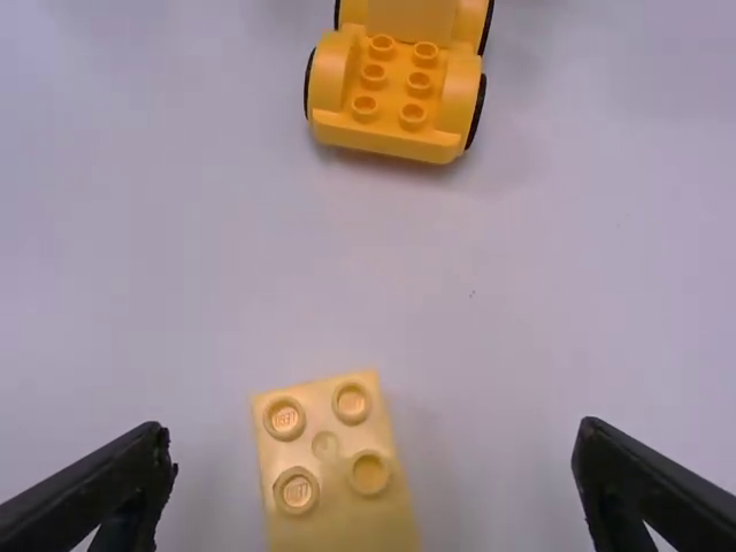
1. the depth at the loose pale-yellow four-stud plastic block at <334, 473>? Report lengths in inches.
The range from the camera to the loose pale-yellow four-stud plastic block at <334, 473> is 3.9 inches.
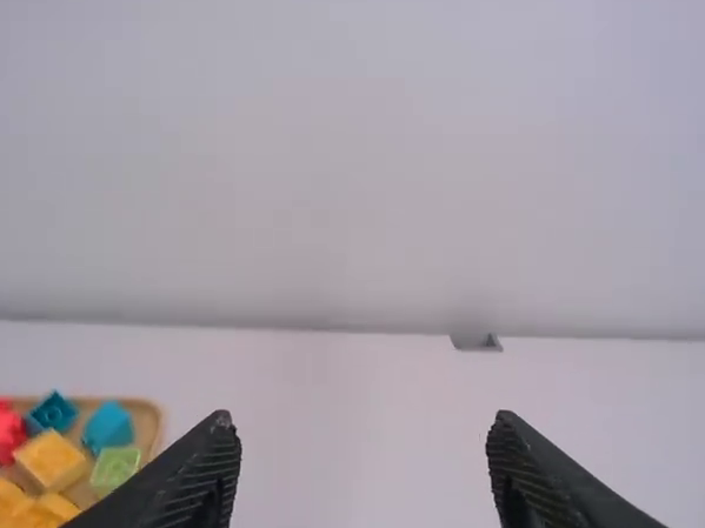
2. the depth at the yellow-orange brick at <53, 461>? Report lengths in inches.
The range from the camera to the yellow-orange brick at <53, 461> is 14.6 inches.
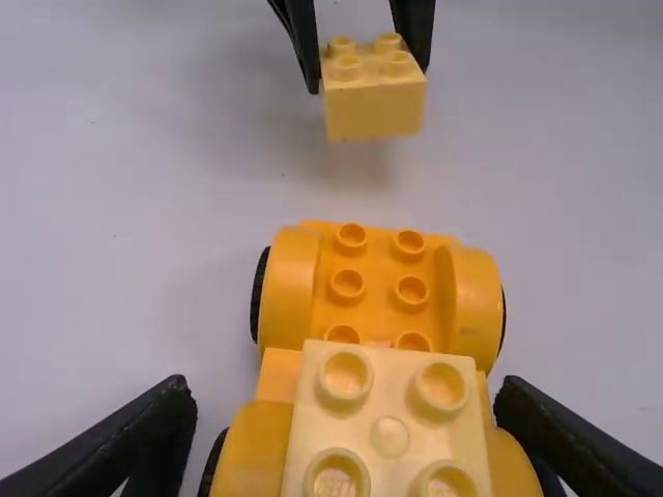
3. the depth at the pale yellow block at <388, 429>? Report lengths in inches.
The range from the camera to the pale yellow block at <388, 429> is 2.6 inches.
